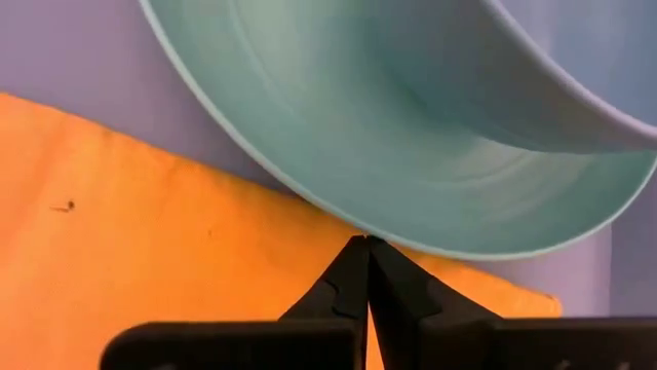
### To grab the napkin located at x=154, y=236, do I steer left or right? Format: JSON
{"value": "left"}

